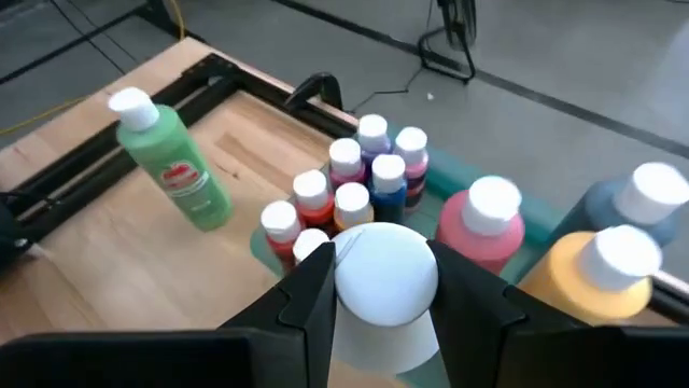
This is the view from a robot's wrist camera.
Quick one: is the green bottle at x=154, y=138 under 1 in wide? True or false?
false

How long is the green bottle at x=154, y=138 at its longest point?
6.2 in

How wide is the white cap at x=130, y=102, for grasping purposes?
1.0 in

